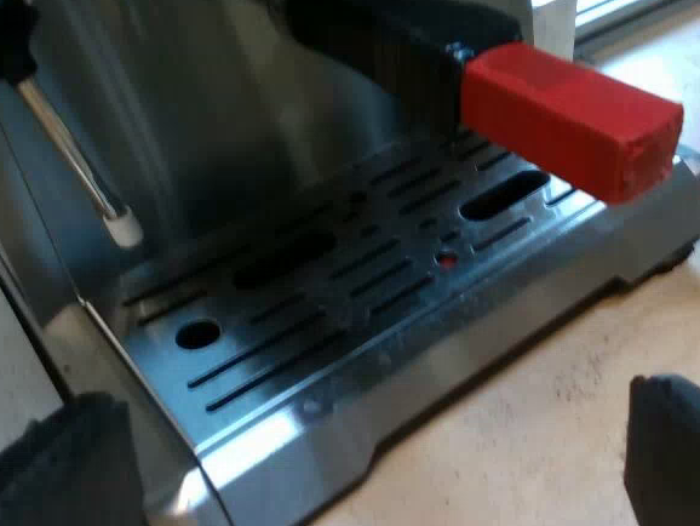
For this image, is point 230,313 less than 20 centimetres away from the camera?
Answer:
no
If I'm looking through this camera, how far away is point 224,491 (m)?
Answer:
0.252 metres
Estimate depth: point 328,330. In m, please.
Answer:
0.300 metres
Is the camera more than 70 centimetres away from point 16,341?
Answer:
no
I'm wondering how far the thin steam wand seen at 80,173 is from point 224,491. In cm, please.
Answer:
13.8 centimetres
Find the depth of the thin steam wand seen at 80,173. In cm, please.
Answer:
29.7 centimetres
